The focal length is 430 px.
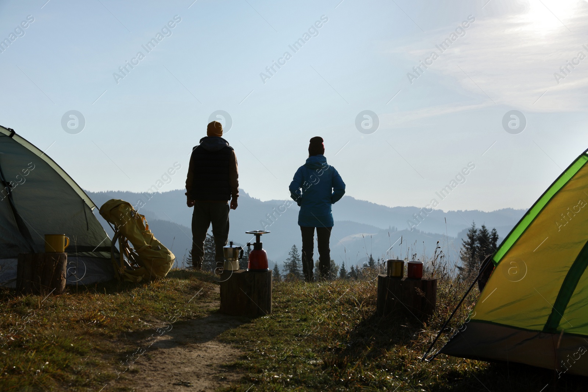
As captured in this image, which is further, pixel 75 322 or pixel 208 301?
pixel 208 301

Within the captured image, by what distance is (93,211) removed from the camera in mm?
7203

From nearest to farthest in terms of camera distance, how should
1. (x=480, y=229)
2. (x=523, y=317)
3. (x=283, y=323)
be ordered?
(x=523, y=317)
(x=283, y=323)
(x=480, y=229)

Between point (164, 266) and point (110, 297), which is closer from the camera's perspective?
point (110, 297)

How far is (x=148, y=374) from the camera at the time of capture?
3.53 meters

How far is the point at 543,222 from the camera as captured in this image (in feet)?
13.3

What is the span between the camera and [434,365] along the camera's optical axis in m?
4.01

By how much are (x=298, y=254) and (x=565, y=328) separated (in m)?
18.4

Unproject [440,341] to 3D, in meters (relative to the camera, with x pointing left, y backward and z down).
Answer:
(-1.58, -4.58, 1.56)

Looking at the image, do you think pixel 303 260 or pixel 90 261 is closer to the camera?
pixel 90 261

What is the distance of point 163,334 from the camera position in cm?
462

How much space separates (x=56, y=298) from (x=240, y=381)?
2.98m

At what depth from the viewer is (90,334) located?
419cm

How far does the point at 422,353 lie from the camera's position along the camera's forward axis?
170 inches

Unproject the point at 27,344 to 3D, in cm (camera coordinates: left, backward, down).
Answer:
(226, -361, 126)

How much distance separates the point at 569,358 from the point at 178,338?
367 centimetres

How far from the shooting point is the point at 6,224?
5941mm

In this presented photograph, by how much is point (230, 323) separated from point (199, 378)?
5.60 ft

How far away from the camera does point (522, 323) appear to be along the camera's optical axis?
12.8 feet

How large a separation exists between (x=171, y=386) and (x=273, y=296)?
367 centimetres

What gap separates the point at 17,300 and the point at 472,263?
8342 millimetres

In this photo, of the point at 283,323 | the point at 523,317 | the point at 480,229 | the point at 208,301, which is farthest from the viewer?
the point at 480,229

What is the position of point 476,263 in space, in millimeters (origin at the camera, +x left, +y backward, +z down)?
(-3786, -8836, 1408)
